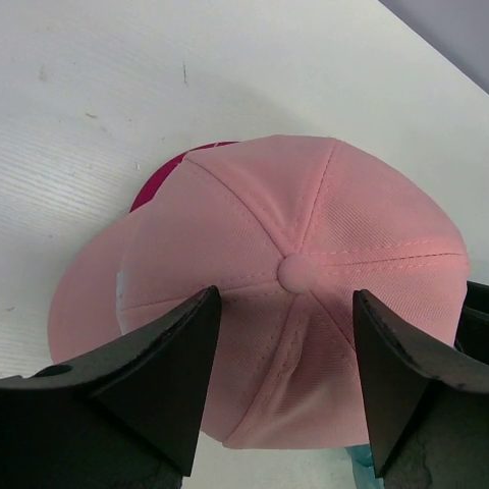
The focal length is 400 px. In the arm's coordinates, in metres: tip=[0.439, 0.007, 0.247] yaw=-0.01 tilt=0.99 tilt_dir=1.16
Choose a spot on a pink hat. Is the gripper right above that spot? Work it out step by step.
Pink hat: pixel (294, 246)
Going straight down, the gripper lands at: (287, 294)
Offset right in the image ≈ 0.005 m
Offset up in the image ≈ 0.019 m
Image right, in the arm's axes = (cos(yaw), sin(yaw)) = (cos(-0.01), sin(-0.01)) = (1.000, -0.010)
Image up, in the arm's axes = (-sin(yaw), cos(yaw)) = (0.010, 1.000)
Move = offset right * image right + offset up * image up = 0.005 * (1.000, -0.010) + 0.019 * (0.010, 1.000) = (0.005, 0.019) m
Goal = tip + move = (0.439, 0.007) + (0.005, 0.019) = (0.444, 0.026) m
Distance to move = sqrt(0.005^2 + 0.019^2) = 0.01965 m
Lined up (within 0.02 m)? 0.01965 < 0.02, so yes
